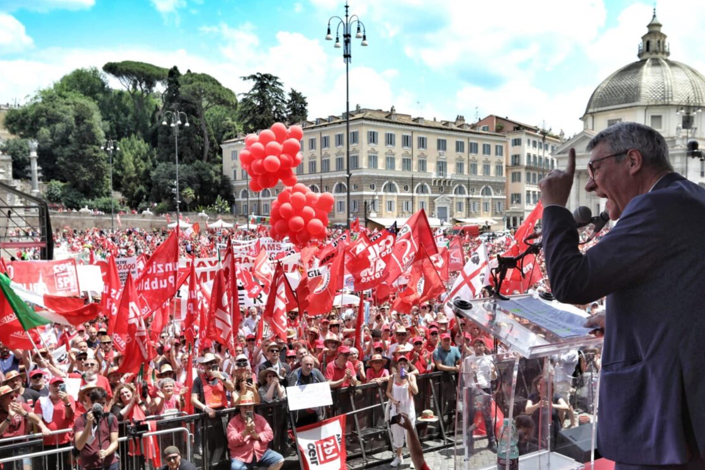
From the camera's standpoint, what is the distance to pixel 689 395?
6.03 ft

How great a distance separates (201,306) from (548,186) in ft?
30.5

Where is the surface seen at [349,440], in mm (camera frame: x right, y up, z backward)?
(-38, -2805, -8562)

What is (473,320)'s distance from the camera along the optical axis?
2.73 metres

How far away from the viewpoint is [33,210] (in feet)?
144

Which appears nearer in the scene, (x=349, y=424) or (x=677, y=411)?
(x=677, y=411)

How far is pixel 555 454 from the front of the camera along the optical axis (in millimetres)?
3146

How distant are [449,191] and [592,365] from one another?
243 feet

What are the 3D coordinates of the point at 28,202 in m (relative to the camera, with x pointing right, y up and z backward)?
(-24.20, 2.42, -46.85)

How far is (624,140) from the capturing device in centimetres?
210

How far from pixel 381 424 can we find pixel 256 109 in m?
66.4

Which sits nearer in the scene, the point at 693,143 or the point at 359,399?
the point at 359,399

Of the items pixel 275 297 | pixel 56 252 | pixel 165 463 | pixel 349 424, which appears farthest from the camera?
pixel 56 252

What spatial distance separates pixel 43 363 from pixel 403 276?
7653mm

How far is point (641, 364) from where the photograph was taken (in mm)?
1893

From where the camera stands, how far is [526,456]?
3.01m

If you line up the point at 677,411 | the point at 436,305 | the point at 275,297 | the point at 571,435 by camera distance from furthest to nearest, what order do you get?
the point at 436,305 > the point at 275,297 > the point at 571,435 > the point at 677,411

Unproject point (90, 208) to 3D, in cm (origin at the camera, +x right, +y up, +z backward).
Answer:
(-3057, 305, -7309)

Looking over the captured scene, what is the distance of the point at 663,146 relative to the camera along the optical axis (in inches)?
82.7

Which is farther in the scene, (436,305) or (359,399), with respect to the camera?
(436,305)

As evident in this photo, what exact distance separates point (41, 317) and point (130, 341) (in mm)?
1333

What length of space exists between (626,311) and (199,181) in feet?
265

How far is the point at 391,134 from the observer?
7034 centimetres
